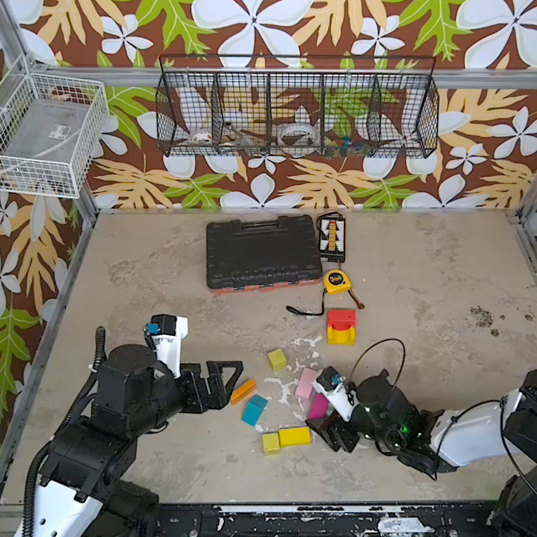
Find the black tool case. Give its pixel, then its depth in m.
(283, 253), 1.088 m
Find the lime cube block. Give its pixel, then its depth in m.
(276, 358), 0.935 m
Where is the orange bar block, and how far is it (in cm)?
(248, 389), 89.5 cm
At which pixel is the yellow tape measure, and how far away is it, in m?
(337, 281), 1.049 m
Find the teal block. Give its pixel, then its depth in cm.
(255, 405), 87.8 cm
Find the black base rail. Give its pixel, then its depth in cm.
(230, 531), 76.2 cm
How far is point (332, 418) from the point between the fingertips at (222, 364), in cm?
21.8
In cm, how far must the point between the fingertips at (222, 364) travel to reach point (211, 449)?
21.8
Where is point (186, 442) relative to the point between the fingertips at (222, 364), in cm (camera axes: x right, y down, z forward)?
-8.4, 17.3, 11.3
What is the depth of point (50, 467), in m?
0.503
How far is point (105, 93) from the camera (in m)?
0.942
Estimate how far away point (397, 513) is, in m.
0.786
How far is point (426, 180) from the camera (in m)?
1.189
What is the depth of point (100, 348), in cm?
54.7
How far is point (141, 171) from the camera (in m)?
1.165
